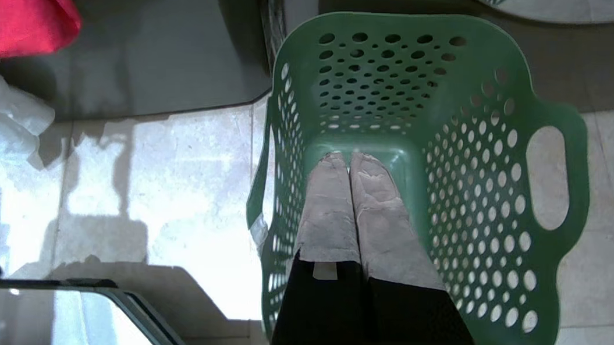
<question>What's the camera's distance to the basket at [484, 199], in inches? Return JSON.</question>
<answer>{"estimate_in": 18.1}</answer>
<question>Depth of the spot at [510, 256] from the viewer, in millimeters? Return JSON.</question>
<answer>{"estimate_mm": 395}</answer>
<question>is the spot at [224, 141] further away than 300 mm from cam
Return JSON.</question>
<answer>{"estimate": true}</answer>
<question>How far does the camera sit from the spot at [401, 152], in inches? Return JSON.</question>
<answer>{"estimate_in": 25.8}</answer>
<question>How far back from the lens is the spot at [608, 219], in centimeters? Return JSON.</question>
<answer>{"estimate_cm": 67.8}</answer>
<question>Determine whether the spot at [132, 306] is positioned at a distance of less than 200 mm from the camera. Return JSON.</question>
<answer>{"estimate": false}</answer>
